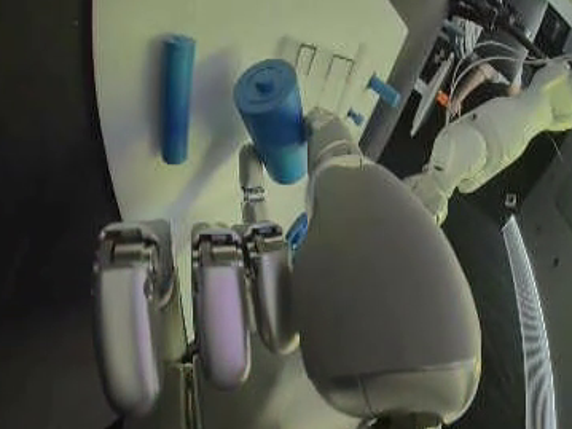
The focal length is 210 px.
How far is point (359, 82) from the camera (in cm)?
25.1
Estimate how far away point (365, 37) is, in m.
0.208
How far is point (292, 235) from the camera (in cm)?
35.2
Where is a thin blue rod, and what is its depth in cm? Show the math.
Pixel: (179, 99)
Endpoints: (170, 163), (180, 36)
Span in the image = sqrt((180 - 170)^2 + (163 - 36)^2) = 127 px
True span: about 5.0 cm
Distance = focal length * true span / span in the image = 210 * 5.0 / 127 = 8.3 cm
